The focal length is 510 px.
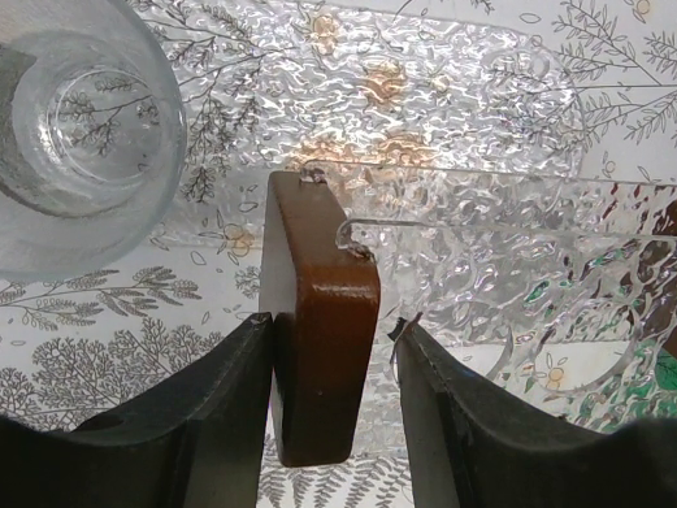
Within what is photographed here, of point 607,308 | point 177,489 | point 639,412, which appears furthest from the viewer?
point 639,412

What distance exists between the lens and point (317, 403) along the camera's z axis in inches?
4.78

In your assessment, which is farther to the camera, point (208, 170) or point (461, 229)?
point (208, 170)

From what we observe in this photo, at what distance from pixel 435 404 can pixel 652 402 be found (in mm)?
133

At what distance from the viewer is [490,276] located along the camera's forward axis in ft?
0.439

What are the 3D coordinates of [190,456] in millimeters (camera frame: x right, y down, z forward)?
(-19, 26, 65)

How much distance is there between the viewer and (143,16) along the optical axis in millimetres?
229

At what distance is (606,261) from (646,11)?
202mm

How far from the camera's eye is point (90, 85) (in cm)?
23.2

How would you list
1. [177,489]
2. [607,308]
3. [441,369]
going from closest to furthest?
[177,489] < [441,369] < [607,308]

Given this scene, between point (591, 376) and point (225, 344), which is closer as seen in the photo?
point (225, 344)

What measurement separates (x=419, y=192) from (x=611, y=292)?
0.078 m

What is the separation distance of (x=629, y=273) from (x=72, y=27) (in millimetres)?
193

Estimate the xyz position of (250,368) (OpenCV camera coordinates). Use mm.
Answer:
(-19, 24, 108)

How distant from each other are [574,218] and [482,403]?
158 mm

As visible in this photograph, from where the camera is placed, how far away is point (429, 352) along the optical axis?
11.2cm

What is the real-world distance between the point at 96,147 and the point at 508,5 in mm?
212

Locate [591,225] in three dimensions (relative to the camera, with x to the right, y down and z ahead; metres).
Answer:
(0.109, -0.012, 0.218)

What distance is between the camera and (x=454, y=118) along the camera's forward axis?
0.863 ft

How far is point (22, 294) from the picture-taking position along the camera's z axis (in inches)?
9.72

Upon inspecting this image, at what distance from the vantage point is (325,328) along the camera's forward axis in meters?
0.111

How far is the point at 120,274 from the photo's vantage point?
0.829 ft

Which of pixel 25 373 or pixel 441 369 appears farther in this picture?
pixel 25 373
